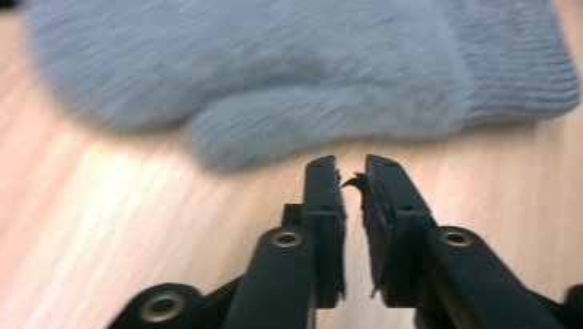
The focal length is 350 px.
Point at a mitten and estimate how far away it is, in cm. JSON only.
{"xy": [308, 66], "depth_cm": 13.8}
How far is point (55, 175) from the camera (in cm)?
12.9
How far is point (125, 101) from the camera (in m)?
0.132
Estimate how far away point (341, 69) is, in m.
0.140
